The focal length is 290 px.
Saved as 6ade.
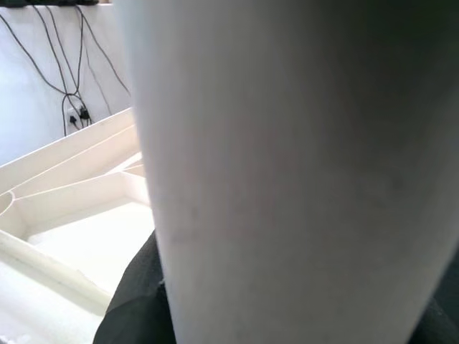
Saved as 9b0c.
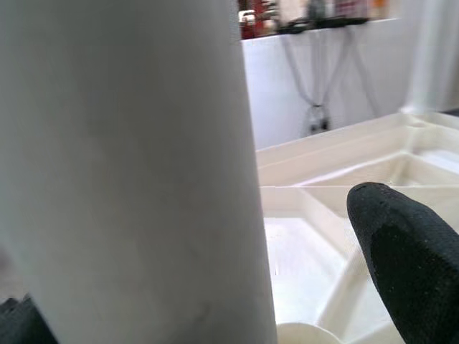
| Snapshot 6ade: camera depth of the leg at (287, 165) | 5cm |
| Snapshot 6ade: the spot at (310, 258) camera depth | 5cm |
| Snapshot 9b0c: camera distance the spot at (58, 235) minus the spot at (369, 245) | -3cm |
